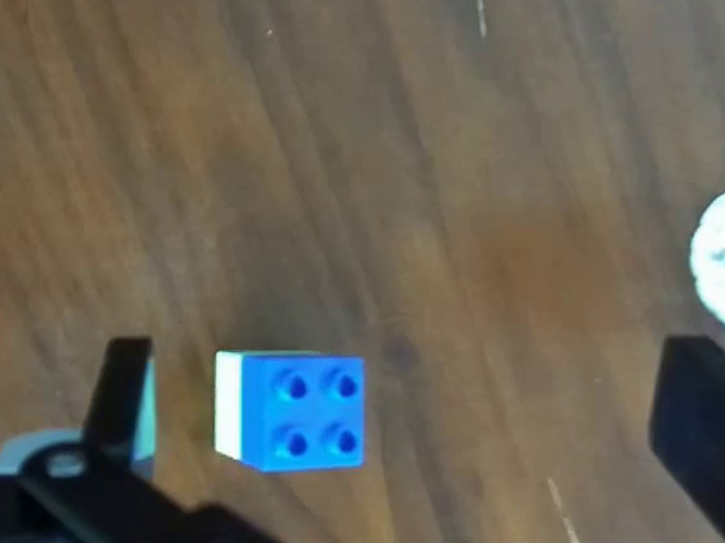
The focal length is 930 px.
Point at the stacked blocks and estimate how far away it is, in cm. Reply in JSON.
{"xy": [300, 412], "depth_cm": 26.3}
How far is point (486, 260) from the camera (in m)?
0.34
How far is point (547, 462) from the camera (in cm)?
34.2
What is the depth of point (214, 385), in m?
0.30
